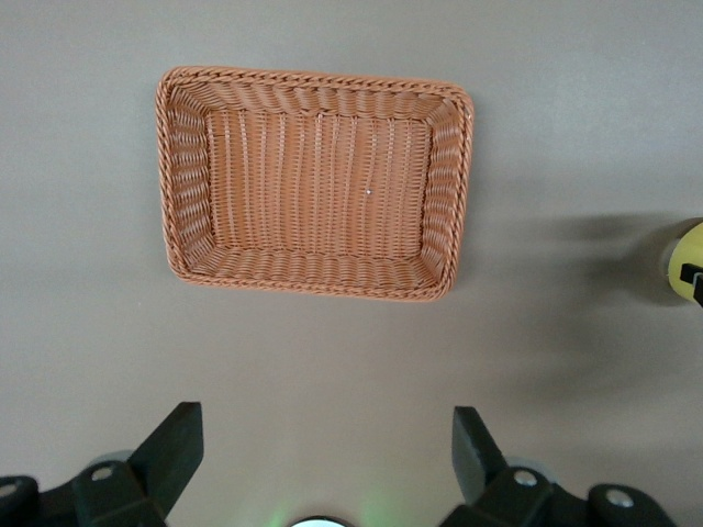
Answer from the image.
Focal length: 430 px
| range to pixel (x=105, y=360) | 617 mm. |
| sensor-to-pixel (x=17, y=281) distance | 587 mm. |
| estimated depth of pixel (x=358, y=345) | 595 mm. |
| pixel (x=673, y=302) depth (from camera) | 562 mm. |
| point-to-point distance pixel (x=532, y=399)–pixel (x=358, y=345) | 262 mm. |
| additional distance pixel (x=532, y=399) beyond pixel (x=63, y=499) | 505 mm. |
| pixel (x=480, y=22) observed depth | 479 mm. |
